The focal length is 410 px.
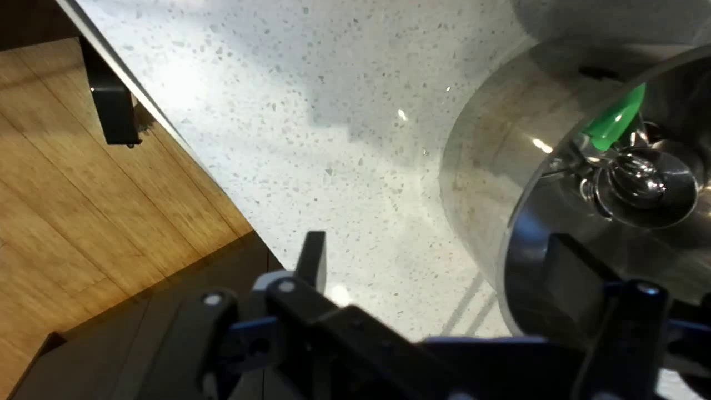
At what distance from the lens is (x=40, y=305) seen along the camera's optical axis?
4.338 ft

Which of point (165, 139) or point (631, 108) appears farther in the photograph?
point (165, 139)

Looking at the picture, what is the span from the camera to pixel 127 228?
1.27 meters

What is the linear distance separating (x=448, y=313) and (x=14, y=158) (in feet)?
4.18

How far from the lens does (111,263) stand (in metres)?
1.31

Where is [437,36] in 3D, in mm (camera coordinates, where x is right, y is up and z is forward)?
(45, 96, 235)

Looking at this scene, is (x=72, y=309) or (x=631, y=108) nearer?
(x=631, y=108)

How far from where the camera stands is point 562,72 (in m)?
0.20

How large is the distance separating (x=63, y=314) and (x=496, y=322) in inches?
59.25

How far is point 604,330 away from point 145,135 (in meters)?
1.26

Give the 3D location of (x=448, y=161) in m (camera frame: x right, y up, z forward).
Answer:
(0.057, 0.026, 0.259)

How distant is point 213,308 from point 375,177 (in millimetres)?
179

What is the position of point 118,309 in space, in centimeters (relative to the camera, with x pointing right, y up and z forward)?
(-81.2, -36.1, 137.6)

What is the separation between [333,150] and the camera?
25.5 centimetres

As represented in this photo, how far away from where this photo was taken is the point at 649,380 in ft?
0.24

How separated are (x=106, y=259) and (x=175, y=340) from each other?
1435 mm

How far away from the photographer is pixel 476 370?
8.5cm

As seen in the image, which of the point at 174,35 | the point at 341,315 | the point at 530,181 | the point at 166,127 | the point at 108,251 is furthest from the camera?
the point at 108,251

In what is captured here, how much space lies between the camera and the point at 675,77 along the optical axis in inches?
9.39

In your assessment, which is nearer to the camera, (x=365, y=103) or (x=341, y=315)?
(x=341, y=315)

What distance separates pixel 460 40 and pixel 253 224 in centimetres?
17.2

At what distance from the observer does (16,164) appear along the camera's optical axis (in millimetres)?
1110

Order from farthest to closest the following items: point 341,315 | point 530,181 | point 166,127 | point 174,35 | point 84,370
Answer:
point 84,370 → point 166,127 → point 174,35 → point 530,181 → point 341,315
